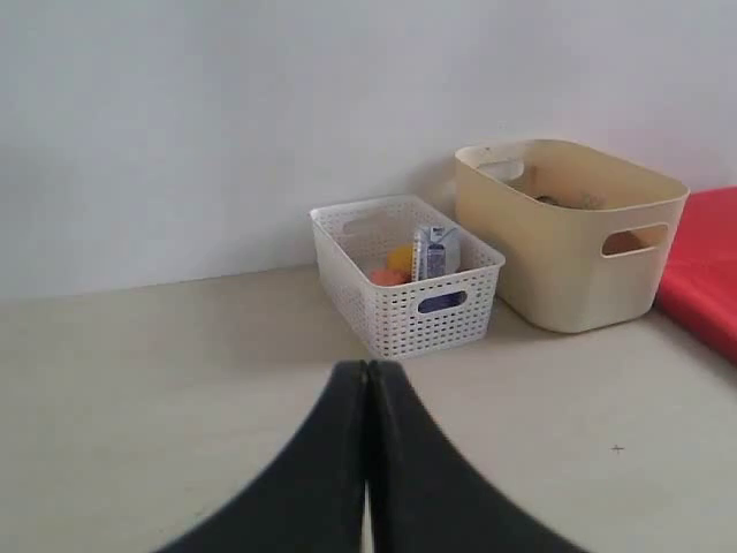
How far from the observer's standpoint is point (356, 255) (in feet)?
2.365

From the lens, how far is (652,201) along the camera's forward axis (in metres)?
0.622

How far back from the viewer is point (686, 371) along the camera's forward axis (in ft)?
1.748

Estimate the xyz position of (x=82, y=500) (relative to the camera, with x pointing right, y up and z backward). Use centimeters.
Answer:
(-20.2, -17.8, -40.8)

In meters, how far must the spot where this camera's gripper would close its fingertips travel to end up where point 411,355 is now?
0.443

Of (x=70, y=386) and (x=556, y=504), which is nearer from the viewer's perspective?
(x=556, y=504)

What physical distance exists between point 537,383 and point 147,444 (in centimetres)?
33.8

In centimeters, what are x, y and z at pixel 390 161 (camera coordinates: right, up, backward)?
(3.1, 11.2, -70.9)

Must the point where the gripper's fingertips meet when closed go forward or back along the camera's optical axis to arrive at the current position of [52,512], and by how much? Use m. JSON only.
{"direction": "forward", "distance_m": 0.279}

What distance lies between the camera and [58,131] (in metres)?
0.593

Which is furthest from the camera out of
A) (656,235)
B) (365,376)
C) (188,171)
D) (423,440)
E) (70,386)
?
(188,171)

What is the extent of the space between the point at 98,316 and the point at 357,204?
321mm

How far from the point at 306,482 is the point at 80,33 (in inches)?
23.88

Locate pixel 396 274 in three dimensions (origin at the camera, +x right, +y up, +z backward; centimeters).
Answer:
(3.1, -2.4, -58.3)

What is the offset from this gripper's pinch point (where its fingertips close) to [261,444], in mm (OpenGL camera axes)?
(-85, -122, -335)

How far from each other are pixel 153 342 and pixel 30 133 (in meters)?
0.249

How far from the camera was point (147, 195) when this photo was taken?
647mm

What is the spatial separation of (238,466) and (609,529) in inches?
10.43

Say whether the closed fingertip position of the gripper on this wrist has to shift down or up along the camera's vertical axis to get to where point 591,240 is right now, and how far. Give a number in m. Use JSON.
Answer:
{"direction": "up", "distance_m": 0.042}

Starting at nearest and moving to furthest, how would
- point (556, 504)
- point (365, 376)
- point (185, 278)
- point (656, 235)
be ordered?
point (365, 376) → point (556, 504) → point (656, 235) → point (185, 278)

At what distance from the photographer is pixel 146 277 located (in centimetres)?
69.1

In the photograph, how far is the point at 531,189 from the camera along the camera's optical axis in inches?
30.83

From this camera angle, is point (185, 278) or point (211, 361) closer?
point (211, 361)

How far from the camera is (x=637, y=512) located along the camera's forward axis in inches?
15.45

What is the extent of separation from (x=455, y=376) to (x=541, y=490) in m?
0.138

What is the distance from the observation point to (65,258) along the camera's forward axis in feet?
2.147

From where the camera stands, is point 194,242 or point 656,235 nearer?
point 656,235
